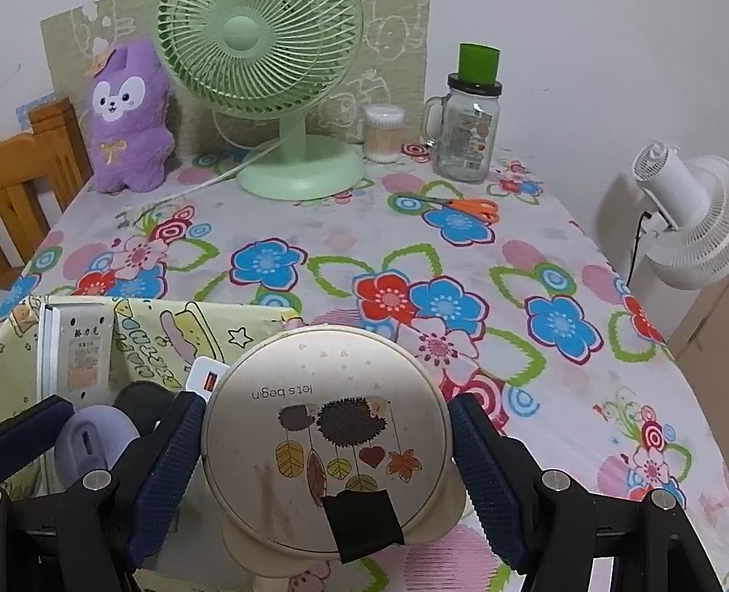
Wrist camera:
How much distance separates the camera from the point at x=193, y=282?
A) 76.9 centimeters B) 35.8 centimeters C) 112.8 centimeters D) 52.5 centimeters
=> B) 35.8 centimeters
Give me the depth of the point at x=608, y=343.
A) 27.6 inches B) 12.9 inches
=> B) 12.9 inches
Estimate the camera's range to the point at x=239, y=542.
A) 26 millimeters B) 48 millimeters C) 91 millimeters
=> C) 91 millimeters
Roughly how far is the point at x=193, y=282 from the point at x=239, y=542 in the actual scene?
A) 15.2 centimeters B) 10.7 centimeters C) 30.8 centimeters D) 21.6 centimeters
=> C) 30.8 centimeters
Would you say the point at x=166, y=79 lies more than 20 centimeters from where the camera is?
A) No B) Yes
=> B) Yes
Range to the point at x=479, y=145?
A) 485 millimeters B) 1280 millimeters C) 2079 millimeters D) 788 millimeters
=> A) 485 millimeters
